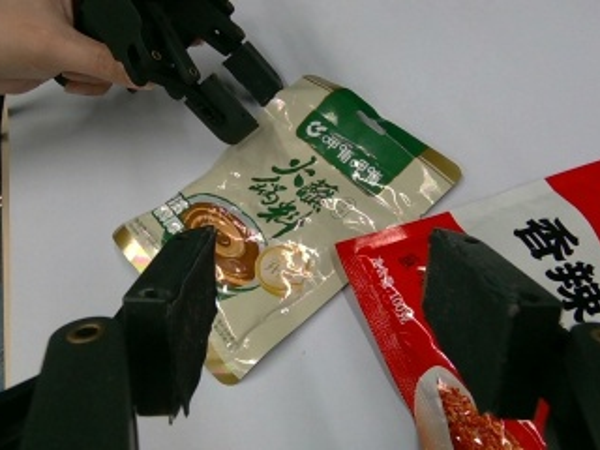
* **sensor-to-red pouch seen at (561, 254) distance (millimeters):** 200
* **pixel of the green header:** (353, 139)
